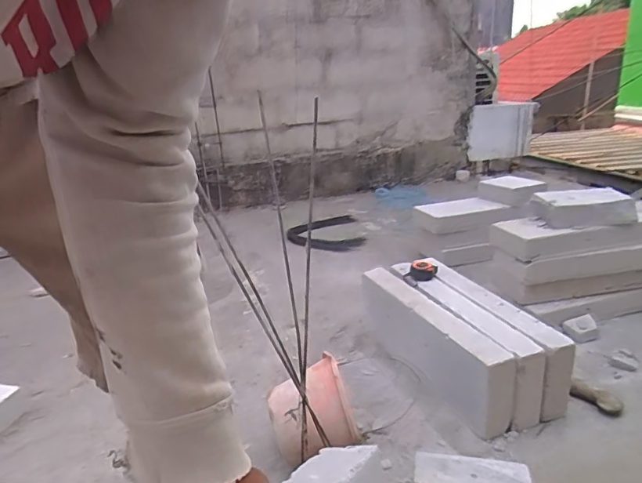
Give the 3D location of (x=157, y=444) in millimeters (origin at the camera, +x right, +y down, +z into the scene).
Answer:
(-117, 146, 343)

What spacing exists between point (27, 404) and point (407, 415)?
3.318 ft

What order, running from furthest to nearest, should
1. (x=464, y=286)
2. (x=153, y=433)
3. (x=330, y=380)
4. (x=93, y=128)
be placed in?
(x=464, y=286)
(x=330, y=380)
(x=153, y=433)
(x=93, y=128)

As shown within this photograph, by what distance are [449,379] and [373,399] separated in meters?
0.22

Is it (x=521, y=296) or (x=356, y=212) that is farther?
(x=356, y=212)

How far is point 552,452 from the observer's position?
3.439ft

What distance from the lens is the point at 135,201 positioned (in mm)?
333

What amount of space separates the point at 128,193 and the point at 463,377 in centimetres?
96.0

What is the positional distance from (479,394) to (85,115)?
0.98 m

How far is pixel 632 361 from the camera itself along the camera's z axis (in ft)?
4.37

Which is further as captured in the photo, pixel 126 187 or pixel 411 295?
pixel 411 295

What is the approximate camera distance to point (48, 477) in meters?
1.05

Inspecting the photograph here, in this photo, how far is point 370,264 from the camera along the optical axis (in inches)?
88.04

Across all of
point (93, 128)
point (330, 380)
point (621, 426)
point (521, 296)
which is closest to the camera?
point (93, 128)

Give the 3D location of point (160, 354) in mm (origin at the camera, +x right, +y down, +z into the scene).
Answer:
(-114, 80, 341)

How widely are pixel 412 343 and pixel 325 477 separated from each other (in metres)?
0.81

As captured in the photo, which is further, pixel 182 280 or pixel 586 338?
pixel 586 338

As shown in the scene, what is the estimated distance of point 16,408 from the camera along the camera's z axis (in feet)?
4.10

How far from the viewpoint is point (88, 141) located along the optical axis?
1.074ft

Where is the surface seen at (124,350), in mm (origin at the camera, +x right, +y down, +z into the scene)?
(-139, 77, 339)

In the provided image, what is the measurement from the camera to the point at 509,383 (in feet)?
3.36

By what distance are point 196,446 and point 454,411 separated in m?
0.94

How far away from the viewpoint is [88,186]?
1.061 ft
